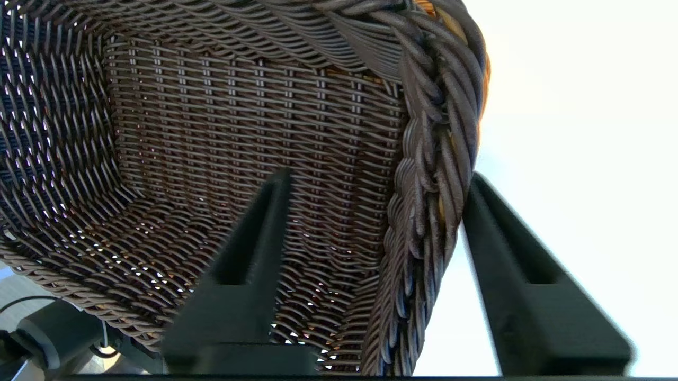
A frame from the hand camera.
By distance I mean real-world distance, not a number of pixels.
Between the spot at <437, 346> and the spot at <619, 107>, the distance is 226 millimeters.
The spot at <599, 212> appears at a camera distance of 222 millimeters.
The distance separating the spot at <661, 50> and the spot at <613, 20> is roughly 30 millimeters.
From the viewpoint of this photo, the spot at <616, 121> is 205 millimeters away.
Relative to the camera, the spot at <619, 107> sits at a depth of 203 millimeters.
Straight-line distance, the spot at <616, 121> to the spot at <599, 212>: 59 millimeters.
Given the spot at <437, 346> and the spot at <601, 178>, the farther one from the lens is the spot at <437, 346>.
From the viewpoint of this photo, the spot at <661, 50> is 189 millimeters away.
